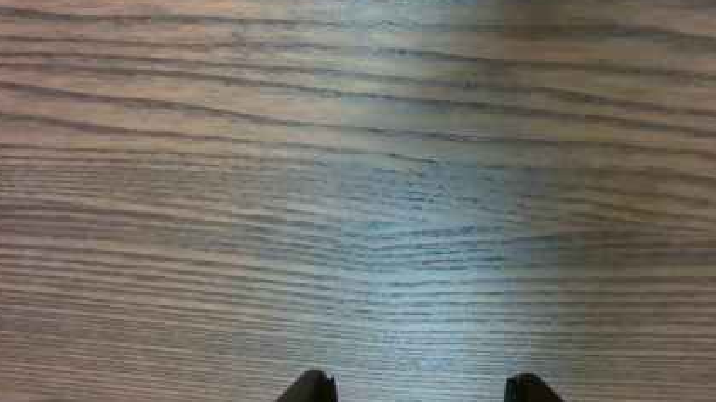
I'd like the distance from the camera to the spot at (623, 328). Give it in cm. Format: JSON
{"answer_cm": 16.7}
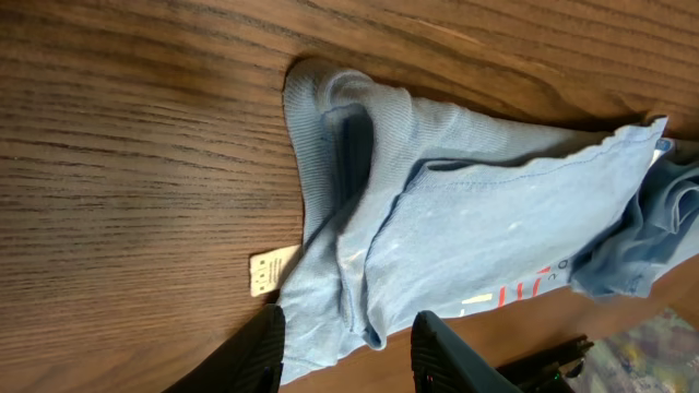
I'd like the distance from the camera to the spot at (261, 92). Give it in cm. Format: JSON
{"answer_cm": 11.1}
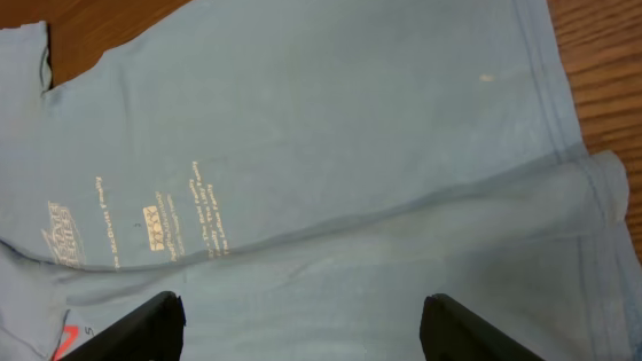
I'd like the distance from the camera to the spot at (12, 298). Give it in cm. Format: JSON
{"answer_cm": 42.4}
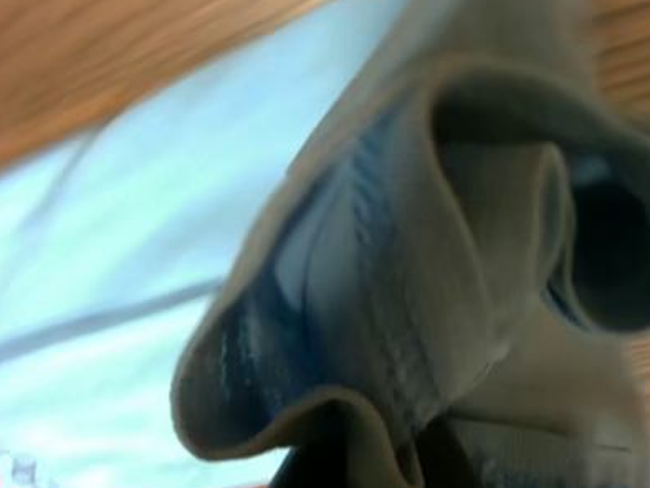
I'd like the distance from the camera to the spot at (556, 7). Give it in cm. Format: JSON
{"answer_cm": 13.6}
